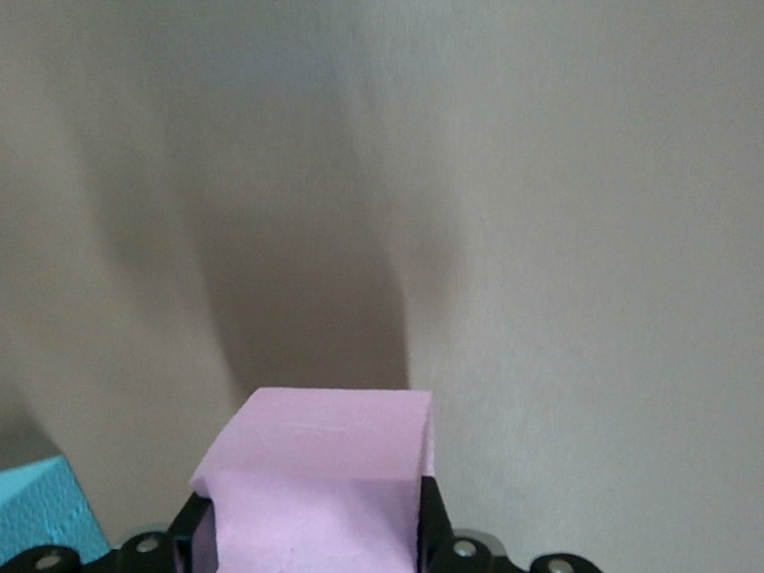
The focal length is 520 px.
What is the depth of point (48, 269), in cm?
22.2
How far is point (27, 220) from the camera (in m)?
0.218
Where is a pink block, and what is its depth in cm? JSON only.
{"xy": [311, 475], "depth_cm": 12.5}
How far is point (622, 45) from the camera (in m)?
0.181
